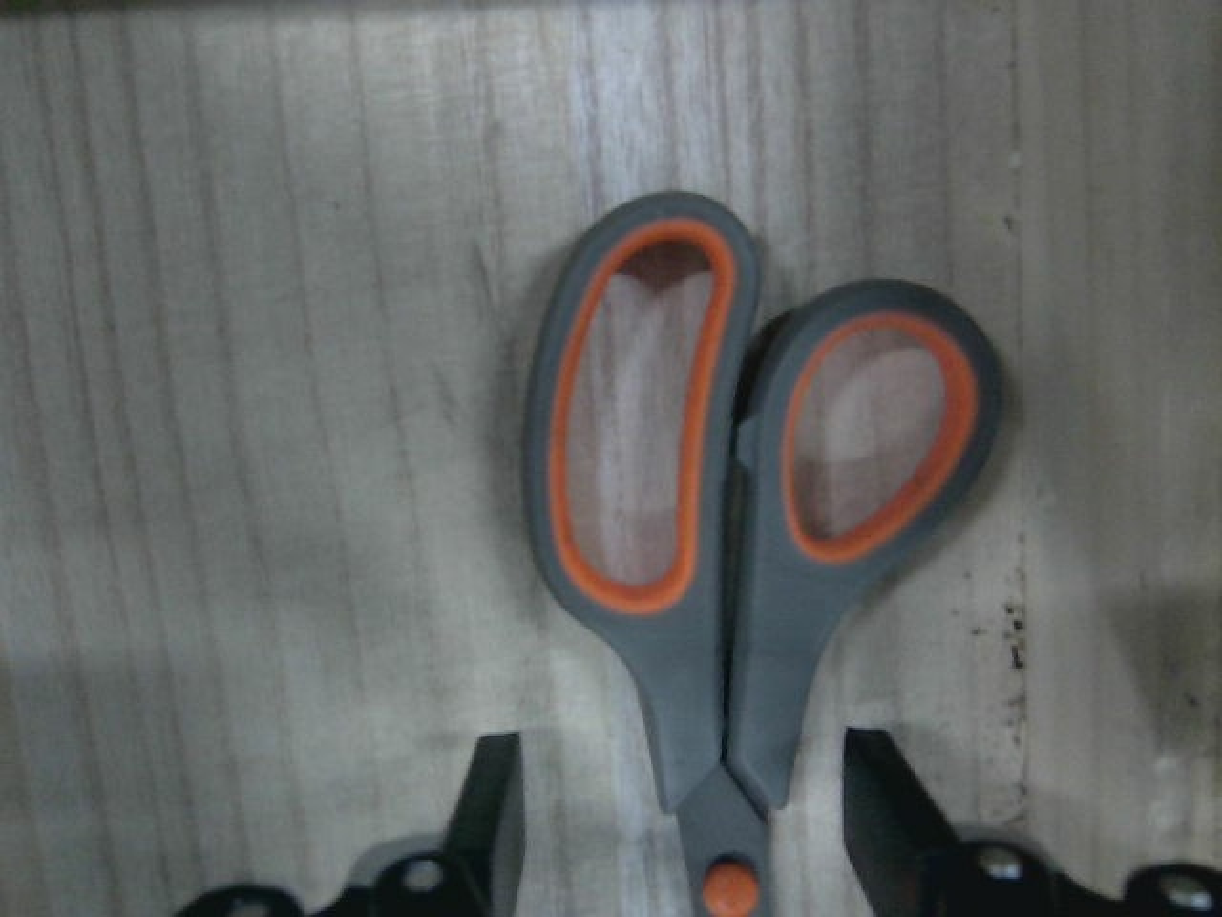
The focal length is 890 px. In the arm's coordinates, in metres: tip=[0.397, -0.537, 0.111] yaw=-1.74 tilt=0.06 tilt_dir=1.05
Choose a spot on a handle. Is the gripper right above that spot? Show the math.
Handle: at (663, 621)
Spot straight below the gripper: (680, 778)
Offset right in the image ≈ -0.002 m
Offset up in the image ≈ 0.031 m
Image right, in the arm's axes = (cos(yaw), sin(yaw)) = (cos(-1.74), sin(-1.74)) = (-0.168, -0.986)
Image up, in the arm's axes = (-sin(yaw), cos(yaw)) = (0.986, -0.168)
Move = offset right × image right + offset up × image up = -0.002 × (-0.168, -0.986) + 0.031 × (0.986, -0.168) = (0.031, -0.003) m
Goal = tip + move = (0.397, -0.537) + (0.031, -0.003) = (0.428, -0.540) m
Length of the move = √(0.031² + (-0.003)²) = 0.031 m
Lined up (within 0.02 m)? 0.031 ≥ 0.02, so no
